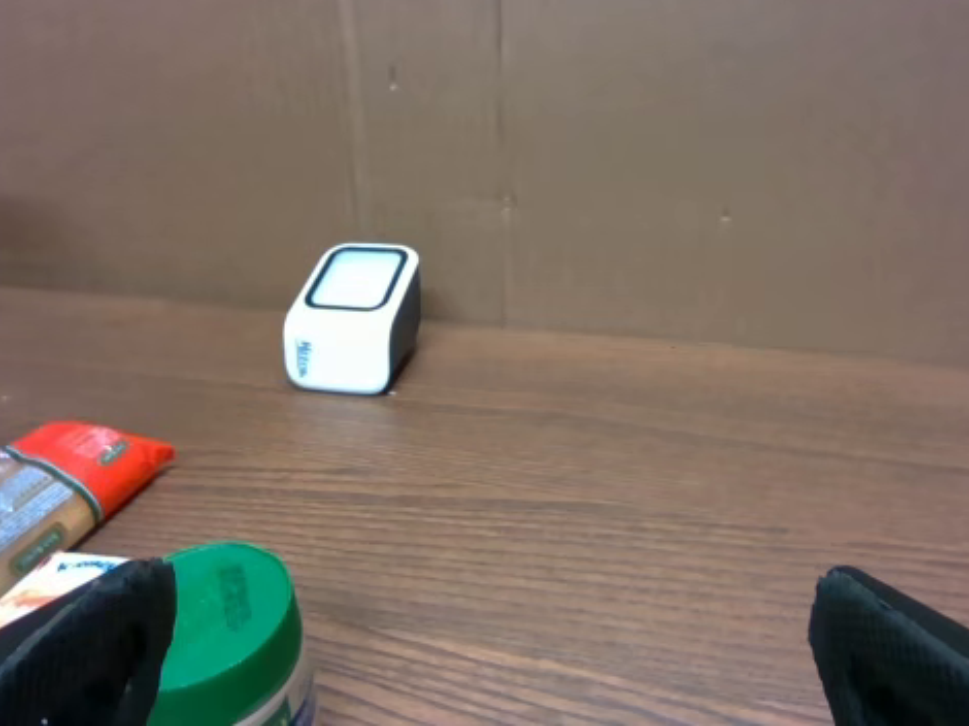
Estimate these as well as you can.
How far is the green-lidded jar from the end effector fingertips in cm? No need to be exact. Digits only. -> 15
